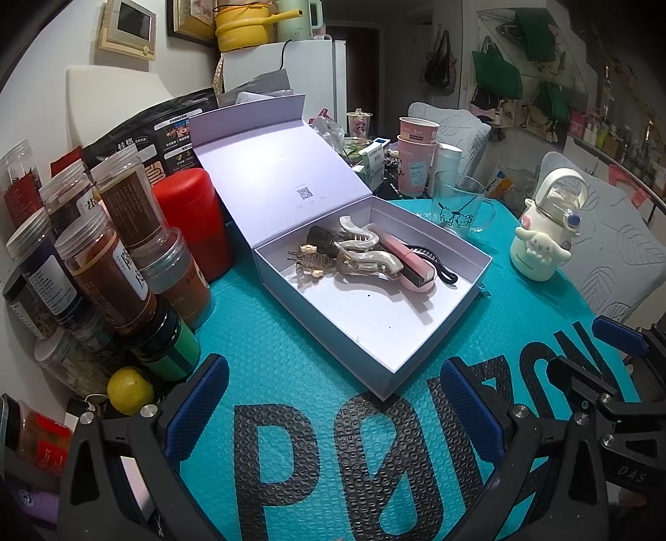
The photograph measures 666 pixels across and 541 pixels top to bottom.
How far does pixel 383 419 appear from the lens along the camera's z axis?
0.213 m

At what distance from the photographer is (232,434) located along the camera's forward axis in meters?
0.201

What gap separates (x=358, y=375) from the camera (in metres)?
0.240

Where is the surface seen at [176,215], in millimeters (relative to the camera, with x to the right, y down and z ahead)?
(-191, -81, 265)

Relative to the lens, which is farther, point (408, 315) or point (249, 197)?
point (249, 197)

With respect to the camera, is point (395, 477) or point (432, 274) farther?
point (432, 274)

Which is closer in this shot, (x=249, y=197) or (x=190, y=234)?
(x=190, y=234)

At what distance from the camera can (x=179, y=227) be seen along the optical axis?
274mm

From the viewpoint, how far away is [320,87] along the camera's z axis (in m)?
0.832

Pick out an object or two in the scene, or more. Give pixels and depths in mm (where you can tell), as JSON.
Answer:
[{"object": "red canister", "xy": [192, 220], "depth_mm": 283}, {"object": "pink tube", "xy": [410, 259], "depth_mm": 287}, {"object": "small QR code", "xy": [304, 194], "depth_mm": 358}, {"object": "yellow pot", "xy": [241, 27]}, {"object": "dark clip", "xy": [320, 239], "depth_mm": 340}, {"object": "pale lilac box", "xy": [416, 341]}]

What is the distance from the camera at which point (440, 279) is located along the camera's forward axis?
13.31 inches

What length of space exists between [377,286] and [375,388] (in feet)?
0.475

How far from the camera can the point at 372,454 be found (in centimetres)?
18.9

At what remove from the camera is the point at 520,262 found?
1.098 ft

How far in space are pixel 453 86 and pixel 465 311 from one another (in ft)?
7.158

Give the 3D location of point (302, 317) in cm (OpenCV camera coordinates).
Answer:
(-3.2, 4.0, 28.0)

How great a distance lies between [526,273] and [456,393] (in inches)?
14.40

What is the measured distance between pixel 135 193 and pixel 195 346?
17.9 cm
